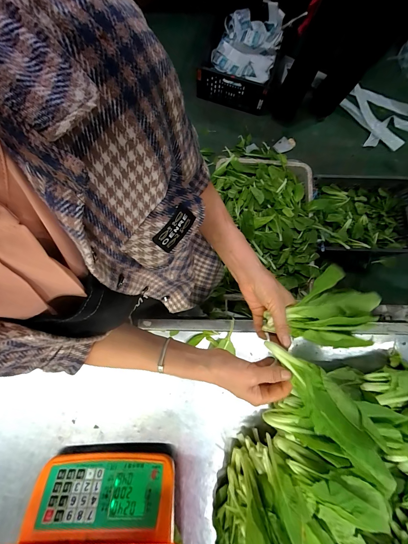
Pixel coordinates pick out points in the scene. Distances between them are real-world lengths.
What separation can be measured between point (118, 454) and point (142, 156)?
0.541m

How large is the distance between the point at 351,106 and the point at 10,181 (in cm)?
188.4

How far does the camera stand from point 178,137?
20.4 cm

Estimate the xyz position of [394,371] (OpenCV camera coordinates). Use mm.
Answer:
(352, 171, 522)

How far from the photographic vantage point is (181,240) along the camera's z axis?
0.869 ft

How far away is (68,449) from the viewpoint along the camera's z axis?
0.529 metres

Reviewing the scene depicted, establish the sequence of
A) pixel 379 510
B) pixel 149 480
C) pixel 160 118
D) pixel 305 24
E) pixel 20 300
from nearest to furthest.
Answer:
pixel 160 118 < pixel 20 300 < pixel 379 510 < pixel 149 480 < pixel 305 24

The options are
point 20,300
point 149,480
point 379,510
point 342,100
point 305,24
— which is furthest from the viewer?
point 342,100

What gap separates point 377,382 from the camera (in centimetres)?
50.6

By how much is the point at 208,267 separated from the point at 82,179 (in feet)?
1.196

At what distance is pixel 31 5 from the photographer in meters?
0.105

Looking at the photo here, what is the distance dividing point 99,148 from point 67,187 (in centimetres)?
4.3

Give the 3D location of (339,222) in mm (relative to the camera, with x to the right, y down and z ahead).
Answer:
(618, -254, 1144)

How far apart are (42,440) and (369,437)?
554 mm

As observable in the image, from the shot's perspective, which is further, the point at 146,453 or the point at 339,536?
the point at 146,453

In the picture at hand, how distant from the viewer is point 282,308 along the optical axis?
392 millimetres

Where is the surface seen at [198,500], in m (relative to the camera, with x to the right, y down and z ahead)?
(-0.013, 0.402, 0.544)

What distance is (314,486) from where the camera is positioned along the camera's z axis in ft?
1.469

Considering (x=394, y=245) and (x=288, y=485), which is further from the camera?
(x=394, y=245)

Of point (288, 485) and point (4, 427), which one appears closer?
point (288, 485)

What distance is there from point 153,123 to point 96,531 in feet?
1.925

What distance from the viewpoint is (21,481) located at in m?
0.530

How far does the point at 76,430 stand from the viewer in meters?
0.532
